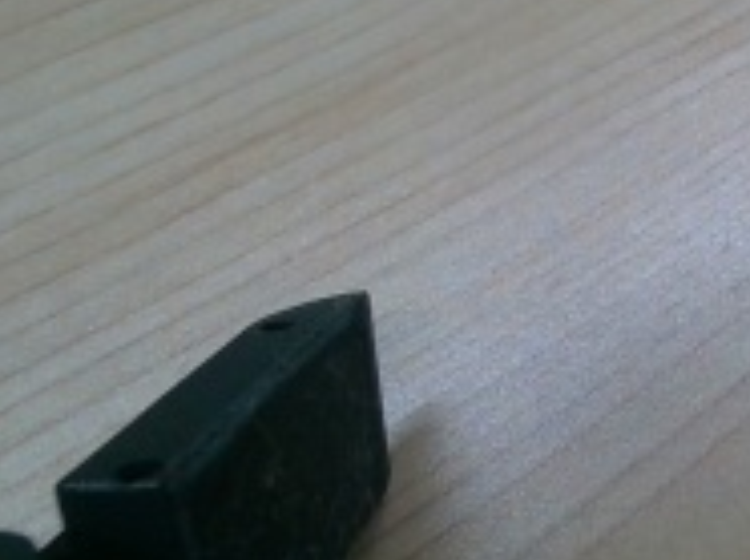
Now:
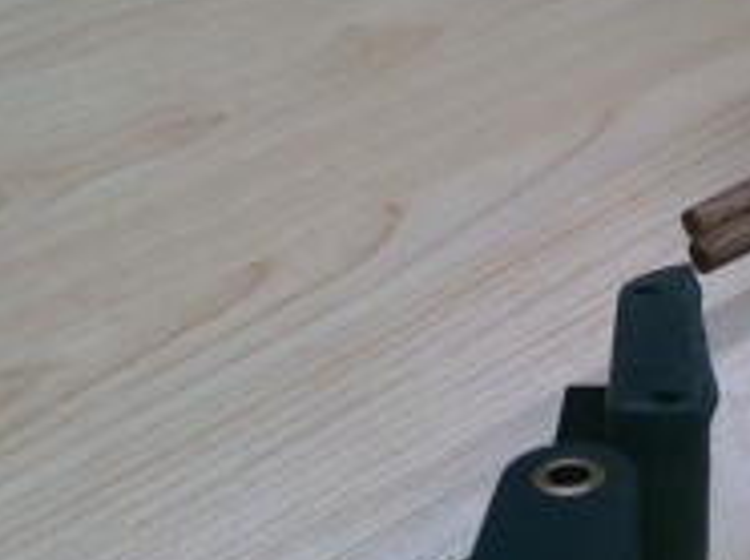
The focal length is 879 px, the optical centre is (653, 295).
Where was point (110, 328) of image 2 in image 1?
out of view
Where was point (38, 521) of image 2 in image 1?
out of view
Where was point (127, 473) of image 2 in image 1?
out of view
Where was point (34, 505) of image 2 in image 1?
out of view
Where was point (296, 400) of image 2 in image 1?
out of view
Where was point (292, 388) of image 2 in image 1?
out of view
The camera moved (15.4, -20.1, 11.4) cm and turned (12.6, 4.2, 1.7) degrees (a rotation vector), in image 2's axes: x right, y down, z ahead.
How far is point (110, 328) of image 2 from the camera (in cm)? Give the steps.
Same point in image 1: out of view, so can't triangulate
Estimated depth ≈ 18.6 cm
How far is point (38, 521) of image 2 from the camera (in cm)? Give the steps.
Same point in image 1: out of view, so can't triangulate
Estimated depth ≈ 15.7 cm
